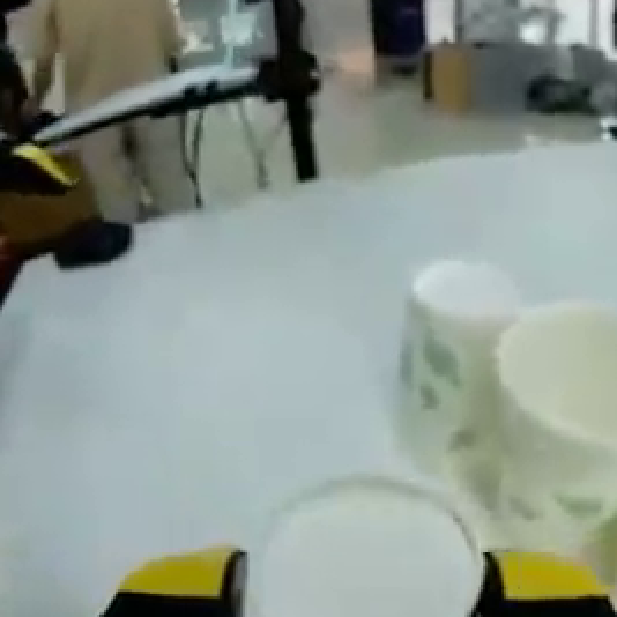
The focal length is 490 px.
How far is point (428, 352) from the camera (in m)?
0.19
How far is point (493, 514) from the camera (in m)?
0.20
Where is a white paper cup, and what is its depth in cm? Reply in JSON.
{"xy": [463, 301], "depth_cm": 18.5}
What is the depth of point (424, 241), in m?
0.43
